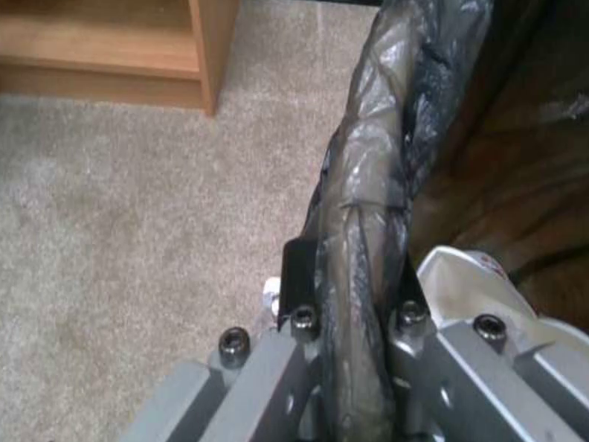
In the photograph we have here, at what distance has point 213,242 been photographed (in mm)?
551

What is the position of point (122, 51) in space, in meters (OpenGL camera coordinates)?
(-0.298, 0.221, -0.644)

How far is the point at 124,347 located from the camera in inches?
18.71

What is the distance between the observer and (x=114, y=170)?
1.986 feet

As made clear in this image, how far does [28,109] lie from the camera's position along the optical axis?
0.653m

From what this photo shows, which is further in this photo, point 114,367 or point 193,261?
point 193,261

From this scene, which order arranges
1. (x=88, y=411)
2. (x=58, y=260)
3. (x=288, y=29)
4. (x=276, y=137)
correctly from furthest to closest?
1. (x=288, y=29)
2. (x=276, y=137)
3. (x=58, y=260)
4. (x=88, y=411)

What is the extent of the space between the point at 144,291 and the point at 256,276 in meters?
0.155

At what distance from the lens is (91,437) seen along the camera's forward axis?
426 mm

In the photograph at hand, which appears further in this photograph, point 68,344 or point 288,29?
point 288,29

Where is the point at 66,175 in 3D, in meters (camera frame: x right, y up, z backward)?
(-0.363, 0.055, -0.594)

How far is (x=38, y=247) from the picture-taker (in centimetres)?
53.1

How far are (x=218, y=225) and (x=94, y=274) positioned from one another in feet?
0.579

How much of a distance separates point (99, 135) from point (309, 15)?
487mm

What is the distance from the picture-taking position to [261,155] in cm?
63.3

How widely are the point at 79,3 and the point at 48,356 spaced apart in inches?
19.91

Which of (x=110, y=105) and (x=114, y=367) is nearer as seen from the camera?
(x=114, y=367)

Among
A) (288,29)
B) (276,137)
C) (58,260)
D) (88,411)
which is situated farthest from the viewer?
(288,29)

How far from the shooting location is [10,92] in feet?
2.205

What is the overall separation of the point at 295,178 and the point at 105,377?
344mm

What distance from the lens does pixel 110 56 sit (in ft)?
2.088

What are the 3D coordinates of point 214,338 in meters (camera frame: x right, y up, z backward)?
(-0.103, -0.115, -0.485)

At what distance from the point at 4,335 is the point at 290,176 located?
420mm
